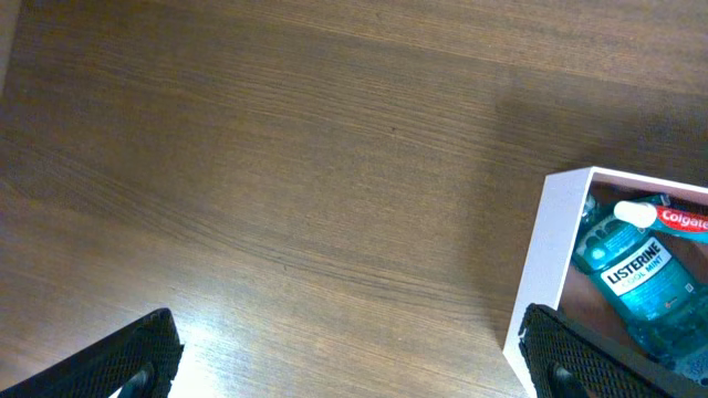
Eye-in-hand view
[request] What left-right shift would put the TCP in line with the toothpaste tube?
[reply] Right by 278 mm
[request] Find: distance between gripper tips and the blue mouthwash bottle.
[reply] Roughly 351 mm
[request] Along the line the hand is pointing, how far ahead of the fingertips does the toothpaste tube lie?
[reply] Roughly 191 mm
